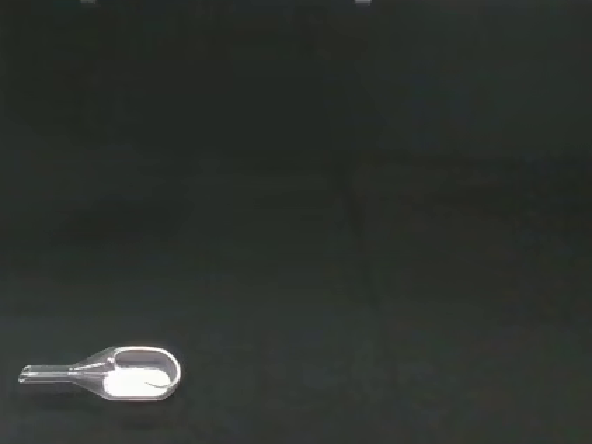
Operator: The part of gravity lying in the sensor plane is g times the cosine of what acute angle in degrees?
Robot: 42
